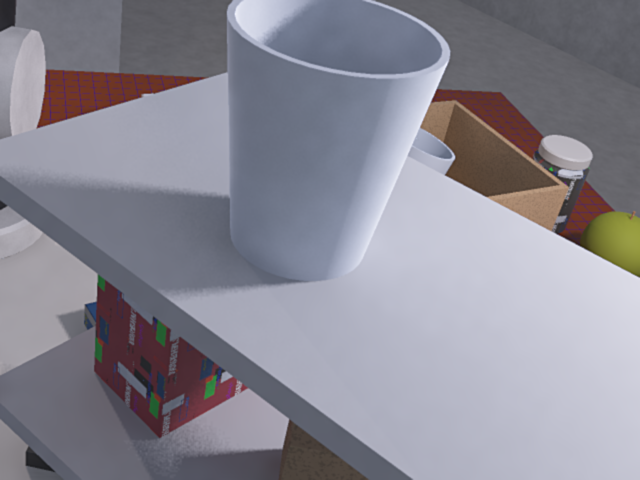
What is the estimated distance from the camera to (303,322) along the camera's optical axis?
31.9 centimetres

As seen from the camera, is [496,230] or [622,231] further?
[622,231]

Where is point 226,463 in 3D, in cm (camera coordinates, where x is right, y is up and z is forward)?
(-5.0, -11.9, 44.4)

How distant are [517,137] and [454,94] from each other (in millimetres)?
144

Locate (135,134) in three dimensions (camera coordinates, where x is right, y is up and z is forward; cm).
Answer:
(-9.1, 5.2, 41.4)

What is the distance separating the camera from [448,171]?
1.024 metres

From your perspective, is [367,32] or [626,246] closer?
[367,32]

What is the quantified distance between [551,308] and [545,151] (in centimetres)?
65.0

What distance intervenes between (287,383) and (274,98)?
0.099 metres

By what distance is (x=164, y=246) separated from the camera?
13.49 inches

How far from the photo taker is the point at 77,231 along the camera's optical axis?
340mm

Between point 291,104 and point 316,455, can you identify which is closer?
point 291,104

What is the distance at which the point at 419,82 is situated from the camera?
0.950 ft

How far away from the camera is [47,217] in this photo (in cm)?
35.1

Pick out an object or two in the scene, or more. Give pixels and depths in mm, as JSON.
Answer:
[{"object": "cup", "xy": [321, 126], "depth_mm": 290}]

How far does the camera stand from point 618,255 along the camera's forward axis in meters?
0.912

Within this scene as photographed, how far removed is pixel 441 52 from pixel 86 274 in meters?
0.570

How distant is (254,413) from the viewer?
0.477 meters
